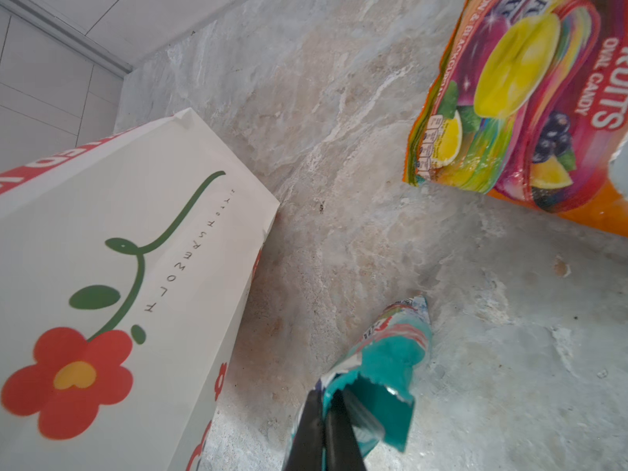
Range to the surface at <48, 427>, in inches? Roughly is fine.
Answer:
4 inches
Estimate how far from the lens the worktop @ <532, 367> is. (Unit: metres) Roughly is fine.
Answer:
0.14 metres
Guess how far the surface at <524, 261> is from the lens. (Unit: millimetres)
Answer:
157 millimetres
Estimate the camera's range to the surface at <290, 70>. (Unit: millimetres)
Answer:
312 millimetres
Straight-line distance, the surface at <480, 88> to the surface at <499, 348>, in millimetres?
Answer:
146 millimetres
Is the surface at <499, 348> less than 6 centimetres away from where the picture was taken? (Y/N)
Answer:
N
